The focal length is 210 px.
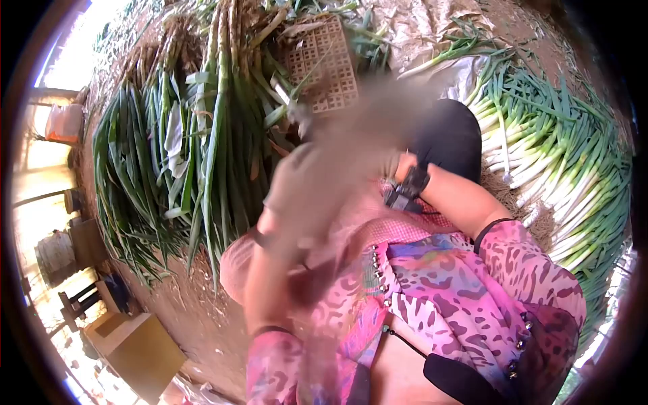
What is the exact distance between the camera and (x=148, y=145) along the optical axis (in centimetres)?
43.4

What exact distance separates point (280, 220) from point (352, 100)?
1.408 feet

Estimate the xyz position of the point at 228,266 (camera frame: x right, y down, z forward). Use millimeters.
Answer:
(-214, 134, 395)

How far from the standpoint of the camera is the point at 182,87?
0.459 meters

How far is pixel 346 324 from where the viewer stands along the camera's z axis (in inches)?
8.59

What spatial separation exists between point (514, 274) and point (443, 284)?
85mm

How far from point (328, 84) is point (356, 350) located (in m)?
0.626

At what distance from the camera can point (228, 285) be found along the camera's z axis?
38.7 centimetres

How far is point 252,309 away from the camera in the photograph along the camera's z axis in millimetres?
296

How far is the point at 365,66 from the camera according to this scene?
731 millimetres

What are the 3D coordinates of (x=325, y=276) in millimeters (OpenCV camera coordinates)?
(-7, 155, 426)

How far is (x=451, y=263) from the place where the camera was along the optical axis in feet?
0.669

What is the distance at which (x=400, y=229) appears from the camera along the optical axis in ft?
1.282

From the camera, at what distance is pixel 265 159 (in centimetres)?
55.8

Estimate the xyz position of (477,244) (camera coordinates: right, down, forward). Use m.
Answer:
(0.219, 0.059, 0.244)

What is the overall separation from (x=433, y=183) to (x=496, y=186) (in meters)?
0.487

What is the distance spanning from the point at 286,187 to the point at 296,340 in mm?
238
